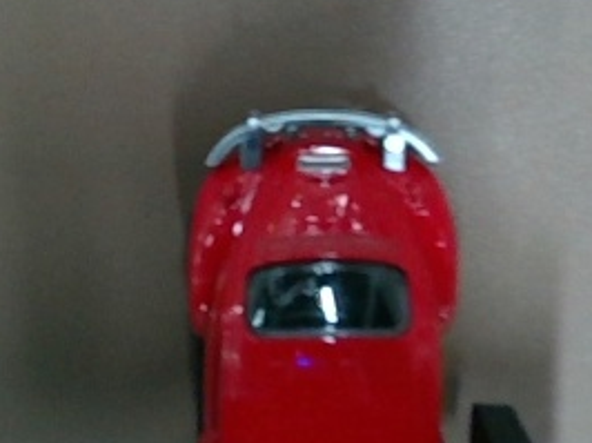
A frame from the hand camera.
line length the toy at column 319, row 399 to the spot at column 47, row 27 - 0.080 meters
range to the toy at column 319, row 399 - 0.130 meters
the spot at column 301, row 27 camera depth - 0.152 meters
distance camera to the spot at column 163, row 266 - 0.165 meters
